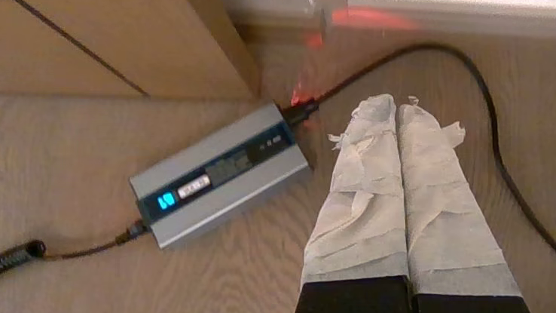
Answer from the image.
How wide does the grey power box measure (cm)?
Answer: around 10.9 centimetres
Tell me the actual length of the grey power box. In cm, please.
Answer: around 22.5 centimetres
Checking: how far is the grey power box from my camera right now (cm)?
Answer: around 66.6 centimetres
